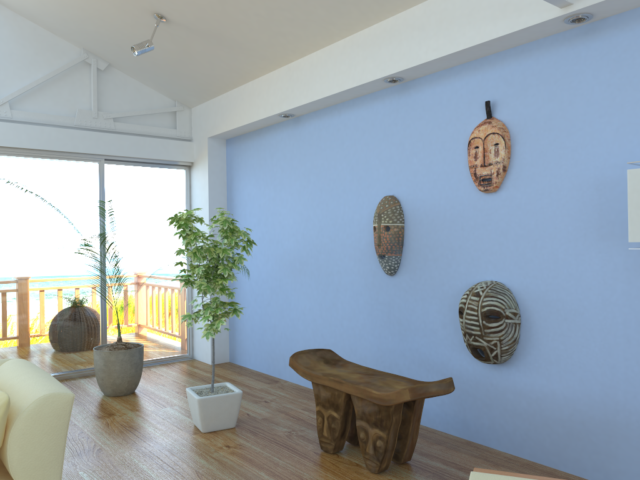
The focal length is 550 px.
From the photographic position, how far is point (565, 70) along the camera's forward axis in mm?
2751

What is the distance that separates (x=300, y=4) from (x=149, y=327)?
3391mm

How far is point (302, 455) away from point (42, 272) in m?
3.03

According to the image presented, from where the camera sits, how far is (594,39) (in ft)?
8.66

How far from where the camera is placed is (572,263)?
8.98 ft

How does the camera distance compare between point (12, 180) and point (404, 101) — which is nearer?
point (404, 101)

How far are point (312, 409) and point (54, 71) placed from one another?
3623mm

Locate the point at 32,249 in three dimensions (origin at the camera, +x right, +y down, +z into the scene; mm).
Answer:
(-2464, 83, 4746)

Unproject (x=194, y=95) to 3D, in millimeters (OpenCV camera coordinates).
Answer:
(-1211, -1385, 5328)

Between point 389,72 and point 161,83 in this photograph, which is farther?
point 161,83

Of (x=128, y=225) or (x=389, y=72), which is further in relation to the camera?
(x=128, y=225)

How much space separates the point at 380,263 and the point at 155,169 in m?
2.84

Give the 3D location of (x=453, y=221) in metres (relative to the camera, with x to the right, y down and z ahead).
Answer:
(0.80, -0.11, 3.30)

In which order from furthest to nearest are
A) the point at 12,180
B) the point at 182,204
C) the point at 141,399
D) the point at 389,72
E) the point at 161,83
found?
the point at 182,204 → the point at 161,83 → the point at 12,180 → the point at 141,399 → the point at 389,72

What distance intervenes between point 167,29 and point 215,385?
2.71 metres

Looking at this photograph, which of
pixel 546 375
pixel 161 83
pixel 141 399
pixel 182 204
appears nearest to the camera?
pixel 546 375

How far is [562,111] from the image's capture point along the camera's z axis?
2.77 m

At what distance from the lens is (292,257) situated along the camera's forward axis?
15.2 ft

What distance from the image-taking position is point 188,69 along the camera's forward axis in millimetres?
4827

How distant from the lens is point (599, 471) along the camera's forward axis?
2.64 metres

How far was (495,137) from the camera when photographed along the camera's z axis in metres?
3.02

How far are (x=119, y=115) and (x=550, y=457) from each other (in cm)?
448

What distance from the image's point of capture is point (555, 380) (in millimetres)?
2809
